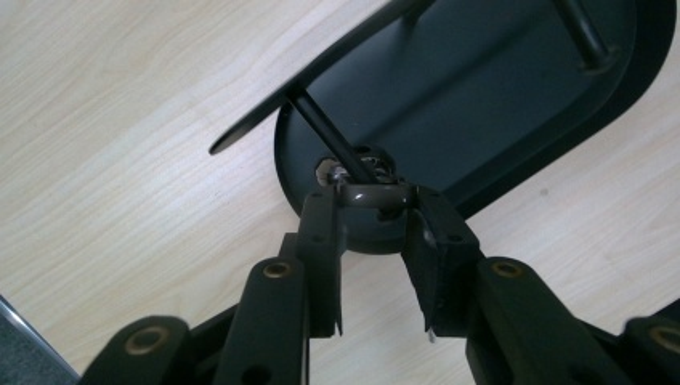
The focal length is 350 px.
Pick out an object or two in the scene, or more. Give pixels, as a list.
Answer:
- small dark metal ring (369,194)

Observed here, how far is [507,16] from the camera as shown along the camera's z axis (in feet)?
0.825

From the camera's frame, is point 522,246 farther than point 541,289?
Yes

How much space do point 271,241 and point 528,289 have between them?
23.1 centimetres

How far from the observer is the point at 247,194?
0.885 feet

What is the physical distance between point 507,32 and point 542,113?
66 millimetres

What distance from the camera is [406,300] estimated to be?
29.1 centimetres

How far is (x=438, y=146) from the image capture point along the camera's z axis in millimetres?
268

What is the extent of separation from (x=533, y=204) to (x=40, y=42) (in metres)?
0.387

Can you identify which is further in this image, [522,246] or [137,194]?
[522,246]

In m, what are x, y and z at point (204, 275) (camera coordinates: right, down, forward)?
(-0.110, 0.066, 0.280)

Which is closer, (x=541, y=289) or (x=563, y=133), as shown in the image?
(x=541, y=289)

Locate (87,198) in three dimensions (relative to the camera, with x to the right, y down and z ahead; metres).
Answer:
(-0.194, 0.004, 0.265)

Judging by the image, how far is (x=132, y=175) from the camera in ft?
0.865

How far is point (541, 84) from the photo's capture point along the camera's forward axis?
26.2cm

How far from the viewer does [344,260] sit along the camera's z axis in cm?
28.3

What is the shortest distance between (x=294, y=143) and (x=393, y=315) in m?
0.164

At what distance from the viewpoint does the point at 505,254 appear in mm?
287
